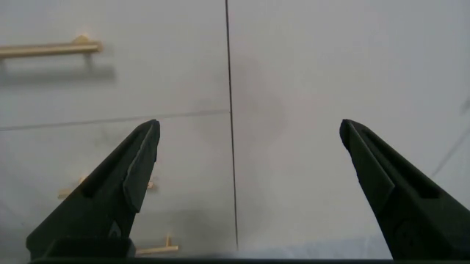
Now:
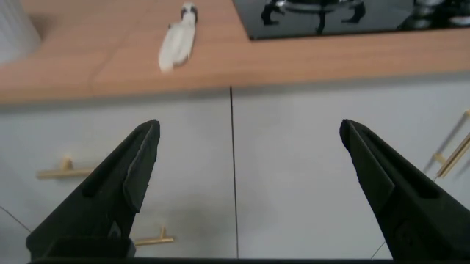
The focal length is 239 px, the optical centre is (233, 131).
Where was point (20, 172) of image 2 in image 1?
out of view
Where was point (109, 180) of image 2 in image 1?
on the gripper
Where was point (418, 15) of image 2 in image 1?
out of view
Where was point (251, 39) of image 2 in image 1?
out of view
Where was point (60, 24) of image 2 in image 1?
out of view
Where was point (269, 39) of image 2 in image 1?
out of view
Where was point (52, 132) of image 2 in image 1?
out of view
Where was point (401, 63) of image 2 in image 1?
out of view
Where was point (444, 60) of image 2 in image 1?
out of view
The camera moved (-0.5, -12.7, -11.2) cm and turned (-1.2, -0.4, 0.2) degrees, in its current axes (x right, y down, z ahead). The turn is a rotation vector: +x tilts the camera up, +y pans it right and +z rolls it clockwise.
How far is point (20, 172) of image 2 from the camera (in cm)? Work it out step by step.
In image 1: out of view, so can't triangulate
Depth by eye ≈ 38.7 cm
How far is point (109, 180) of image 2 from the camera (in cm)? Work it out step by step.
In image 1: it moves with the camera, so can't triangulate
Depth by eye ≈ 8.3 cm
